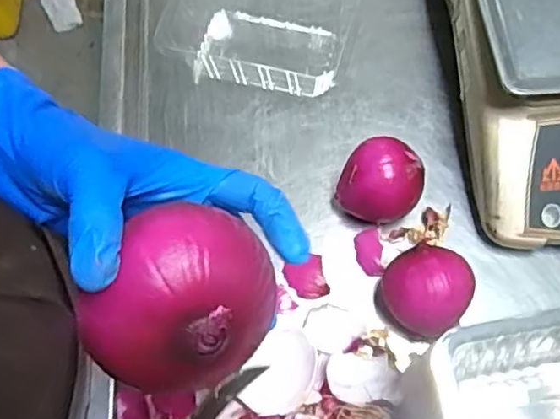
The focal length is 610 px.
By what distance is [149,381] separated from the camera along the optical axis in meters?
0.270

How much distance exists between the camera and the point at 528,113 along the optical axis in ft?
1.611

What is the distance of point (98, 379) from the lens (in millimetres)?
443

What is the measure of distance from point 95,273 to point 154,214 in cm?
3.9

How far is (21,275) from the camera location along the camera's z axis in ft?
1.257

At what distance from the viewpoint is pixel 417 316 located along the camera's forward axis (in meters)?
0.462

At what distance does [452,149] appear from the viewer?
0.563m

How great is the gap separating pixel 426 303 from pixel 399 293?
0.073 ft

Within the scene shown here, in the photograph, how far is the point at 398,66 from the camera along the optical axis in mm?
607

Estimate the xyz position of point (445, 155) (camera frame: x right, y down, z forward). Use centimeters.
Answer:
(15.6, -5.0, 56.0)

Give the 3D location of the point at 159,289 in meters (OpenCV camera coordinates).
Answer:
(-0.049, 0.033, 0.256)

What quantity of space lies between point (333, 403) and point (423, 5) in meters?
0.415

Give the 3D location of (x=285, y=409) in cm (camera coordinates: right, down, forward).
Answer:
(0.5, 14.6, 44.5)

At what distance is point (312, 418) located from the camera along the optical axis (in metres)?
0.450

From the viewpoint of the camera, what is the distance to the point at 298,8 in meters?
0.633

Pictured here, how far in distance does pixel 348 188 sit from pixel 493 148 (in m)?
0.128
